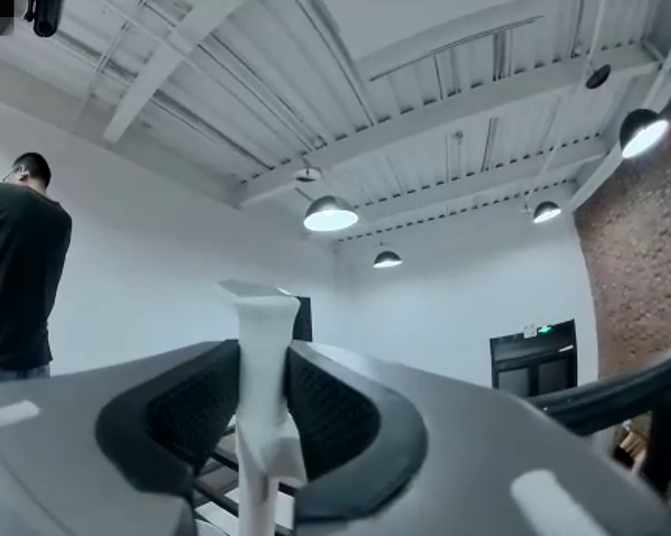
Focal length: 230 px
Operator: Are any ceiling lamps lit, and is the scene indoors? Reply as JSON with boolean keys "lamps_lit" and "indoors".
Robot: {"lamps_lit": true, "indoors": true}
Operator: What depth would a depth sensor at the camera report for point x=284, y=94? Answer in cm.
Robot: Approx. 172 cm.
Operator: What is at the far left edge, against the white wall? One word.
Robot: Person
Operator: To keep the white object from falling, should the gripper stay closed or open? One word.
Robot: Closed
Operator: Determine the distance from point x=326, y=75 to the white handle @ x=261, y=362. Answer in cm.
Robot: Approx. 224 cm.
